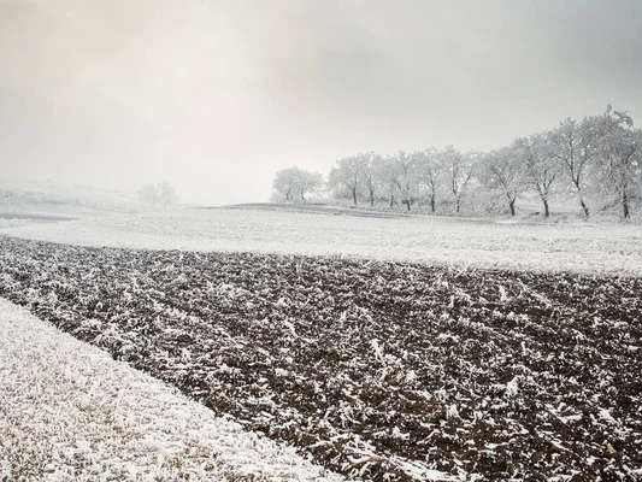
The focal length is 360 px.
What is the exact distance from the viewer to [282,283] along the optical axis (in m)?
16.9

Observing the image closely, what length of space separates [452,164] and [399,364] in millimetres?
69560

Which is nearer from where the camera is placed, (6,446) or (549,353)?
(6,446)

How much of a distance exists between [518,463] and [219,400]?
19.6ft

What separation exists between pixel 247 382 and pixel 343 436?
2972mm

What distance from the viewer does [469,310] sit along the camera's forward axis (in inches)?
506

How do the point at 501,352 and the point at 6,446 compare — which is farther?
the point at 501,352

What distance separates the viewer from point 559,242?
2339 cm

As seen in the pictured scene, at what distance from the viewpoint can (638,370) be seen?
8780 mm

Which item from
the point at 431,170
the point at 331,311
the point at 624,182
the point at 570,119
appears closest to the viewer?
the point at 331,311

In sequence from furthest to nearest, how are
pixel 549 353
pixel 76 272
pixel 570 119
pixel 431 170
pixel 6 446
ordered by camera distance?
pixel 431 170
pixel 570 119
pixel 76 272
pixel 549 353
pixel 6 446

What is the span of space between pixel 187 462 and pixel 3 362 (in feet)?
22.1

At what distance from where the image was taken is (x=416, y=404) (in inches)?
311

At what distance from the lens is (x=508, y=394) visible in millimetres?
8138

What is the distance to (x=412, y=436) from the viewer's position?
6.86m

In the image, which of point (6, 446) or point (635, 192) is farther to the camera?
point (635, 192)

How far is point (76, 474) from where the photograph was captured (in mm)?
5682

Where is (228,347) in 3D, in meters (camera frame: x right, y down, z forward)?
(-2.75, 3.17, 10.61)

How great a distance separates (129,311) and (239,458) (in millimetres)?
9255

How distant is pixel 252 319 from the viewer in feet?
42.2

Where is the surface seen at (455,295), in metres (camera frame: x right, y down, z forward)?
(5.34, 2.17, 14.09)

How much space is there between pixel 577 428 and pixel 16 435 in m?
10.5

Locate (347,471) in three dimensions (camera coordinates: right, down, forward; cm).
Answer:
(45, 388, 599)
